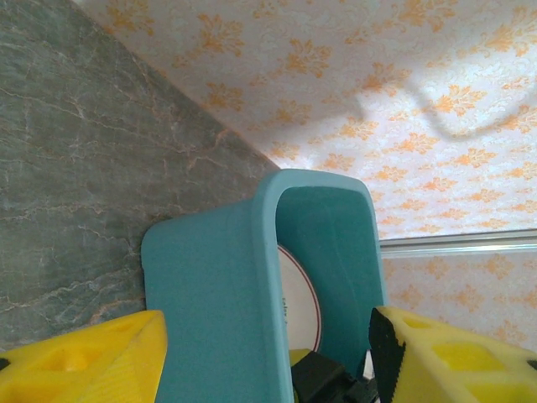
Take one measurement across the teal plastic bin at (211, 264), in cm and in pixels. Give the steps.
Real span: about 26.1 cm
Opposite edges: (147, 301), (382, 275)
Span in pixels = sqrt((382 - 147)^2 + (301 - 275)^2) = 236 px
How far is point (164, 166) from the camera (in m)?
0.382
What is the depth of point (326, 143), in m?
0.504
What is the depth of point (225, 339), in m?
0.257
